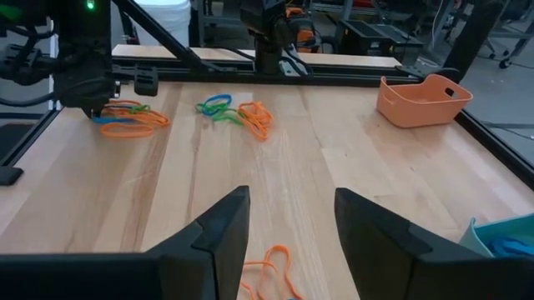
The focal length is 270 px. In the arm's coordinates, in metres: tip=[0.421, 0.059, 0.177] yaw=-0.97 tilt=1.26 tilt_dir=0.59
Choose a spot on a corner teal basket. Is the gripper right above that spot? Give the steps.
Corner teal basket: at (516, 227)
Where the gripper would land: below the image
Offset right in the image ~ 0.286 m
Offset up in the image ~ 0.115 m
Image right, in the arm's axes = (cos(yaw), sin(yaw)) = (cos(-0.97), sin(-0.97)) = (0.565, -0.825)
Image up, in the arm's axes = (-sin(yaw), cos(yaw)) = (0.825, 0.565)
Move = offset right * image right + offset up * image up = 0.286 * (0.565, -0.825) + 0.115 * (0.825, 0.565) = (0.256, -0.171) m
Goal = tip + move = (0.421, 0.059) + (0.256, -0.171) = (0.677, -0.112) m
Length of the move = sqrt(0.256**2 + (-0.171)**2) = 0.308 m
Lined up (within 0.02 m)? 0.308 >= 0.02, so no
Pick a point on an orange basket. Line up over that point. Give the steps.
Orange basket: at (423, 104)
Where the gripper would land: below the image
Offset right in the image ~ 0.257 m
Offset up in the image ~ 0.331 m
Image right, in the arm's axes = (cos(yaw), sin(yaw)) = (cos(-0.97), sin(-0.97)) = (0.565, -0.825)
Image up, in the arm's axes = (-sin(yaw), cos(yaw)) = (0.825, 0.565)
Move = offset right * image right + offset up * image up = 0.257 * (0.565, -0.825) + 0.331 * (0.825, 0.565) = (0.418, -0.025) m
Goal = tip + move = (0.421, 0.059) + (0.418, -0.025) = (0.839, 0.034) m
Length of the move = sqrt(0.418**2 + (-0.025)**2) = 0.419 m
Lined up to begin with (within 0.02 m)? 0.419 >= 0.02, so no
